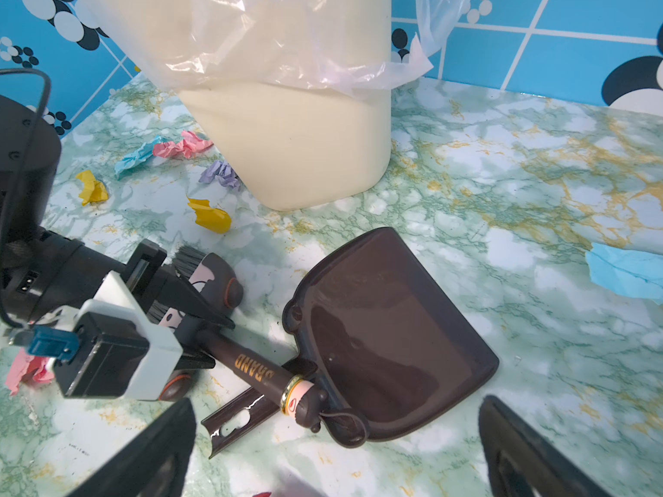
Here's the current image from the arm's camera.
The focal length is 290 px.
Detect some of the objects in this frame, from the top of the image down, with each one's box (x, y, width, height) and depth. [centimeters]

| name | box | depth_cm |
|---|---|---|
| pink crumpled paper | [153, 131, 60, 28] | 45.6 |
| light blue crumpled paper | [115, 136, 53, 43] | 47.7 |
| purple crumpled paper | [199, 160, 42, 30] | 40.4 |
| yellow crumpled paper | [76, 170, 33, 36] | 45.3 |
| yellow crumpled paper | [188, 198, 44, 36] | 35.5 |
| brown dustpan | [202, 228, 296, 228] | 27.6 |
| pink crumpled paper | [5, 348, 49, 48] | 30.9 |

